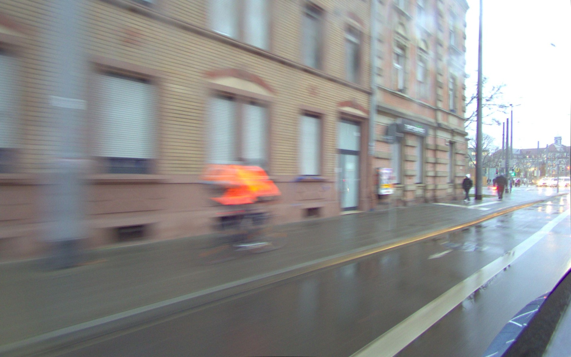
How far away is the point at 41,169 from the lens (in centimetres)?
485

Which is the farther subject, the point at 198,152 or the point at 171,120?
the point at 198,152

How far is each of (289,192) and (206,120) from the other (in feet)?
10.4

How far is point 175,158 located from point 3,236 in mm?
2994

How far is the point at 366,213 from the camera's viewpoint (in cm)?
1078

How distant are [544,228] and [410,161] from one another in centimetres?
550

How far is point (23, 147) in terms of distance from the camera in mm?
4785

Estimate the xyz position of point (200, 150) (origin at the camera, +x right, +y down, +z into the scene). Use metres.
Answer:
(-1.87, -0.55, 6.82)

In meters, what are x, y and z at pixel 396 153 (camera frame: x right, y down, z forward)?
(5.24, -0.96, 13.46)

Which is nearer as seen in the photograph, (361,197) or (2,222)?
(2,222)

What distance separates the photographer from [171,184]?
251 inches

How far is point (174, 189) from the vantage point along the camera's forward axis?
642 cm

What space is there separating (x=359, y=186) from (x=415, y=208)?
120 inches

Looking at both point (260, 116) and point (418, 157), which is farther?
point (418, 157)

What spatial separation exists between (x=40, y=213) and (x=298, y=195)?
19.8ft

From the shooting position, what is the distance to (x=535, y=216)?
11801 mm

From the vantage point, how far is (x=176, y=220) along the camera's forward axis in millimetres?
6404

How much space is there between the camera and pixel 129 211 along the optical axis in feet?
19.2

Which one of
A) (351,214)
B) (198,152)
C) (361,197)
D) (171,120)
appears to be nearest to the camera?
(171,120)

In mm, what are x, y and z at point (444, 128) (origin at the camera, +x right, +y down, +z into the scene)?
(8798, -2441, 15929)

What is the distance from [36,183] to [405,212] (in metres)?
10.7

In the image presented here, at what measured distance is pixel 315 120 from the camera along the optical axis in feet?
31.7

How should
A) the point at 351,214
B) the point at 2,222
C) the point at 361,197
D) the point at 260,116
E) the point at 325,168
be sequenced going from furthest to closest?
the point at 361,197 > the point at 351,214 > the point at 325,168 > the point at 260,116 > the point at 2,222
